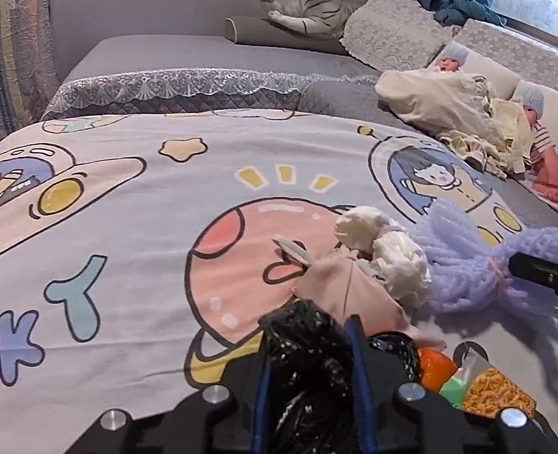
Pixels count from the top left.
How far is the shiny black bag at (311, 401) from where the picture was taken?
[A] 19.6 centimeters
[B] 4.3 centimeters
[C] 41.7 centimeters
[D] 9.2 centimeters
=> [D] 9.2 centimeters
What is the distance between the camera and the spot at (97, 38)?
[A] 233.6 centimeters
[B] 157.3 centimeters
=> [B] 157.3 centimeters
I want to know how far the spot at (526, 27) is from the camera.
[A] 122.0 centimeters
[B] 172.0 centimeters
[C] 86.6 centimeters
[D] 242.5 centimeters
=> [A] 122.0 centimeters
Checking: how far is the spot at (359, 94) from my camera right now?
[A] 109.8 centimeters
[B] 228.3 centimeters
=> [A] 109.8 centimeters
